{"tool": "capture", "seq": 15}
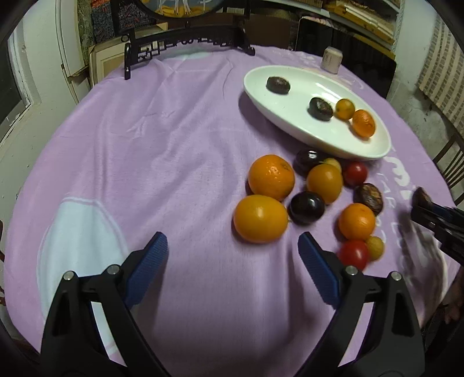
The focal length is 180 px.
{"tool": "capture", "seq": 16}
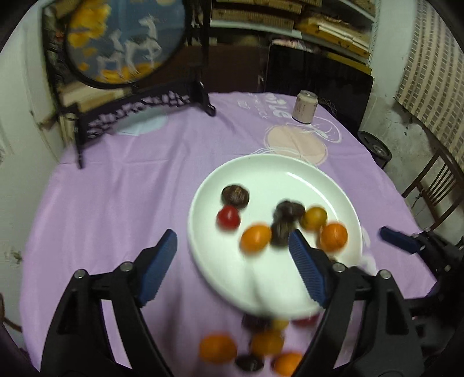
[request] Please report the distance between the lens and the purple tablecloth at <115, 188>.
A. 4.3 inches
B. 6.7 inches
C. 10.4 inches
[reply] C
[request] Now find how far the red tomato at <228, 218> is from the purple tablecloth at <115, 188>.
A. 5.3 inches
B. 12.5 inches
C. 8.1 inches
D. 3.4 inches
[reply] C
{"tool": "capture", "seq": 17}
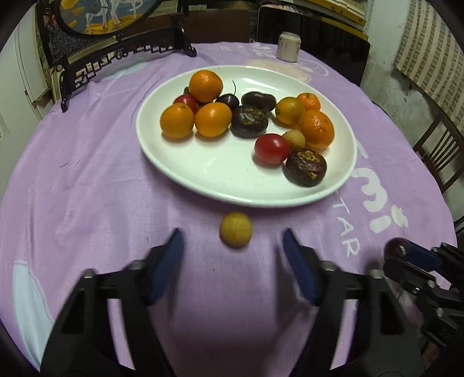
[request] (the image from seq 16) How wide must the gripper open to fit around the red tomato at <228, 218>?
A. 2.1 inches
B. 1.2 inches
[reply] B
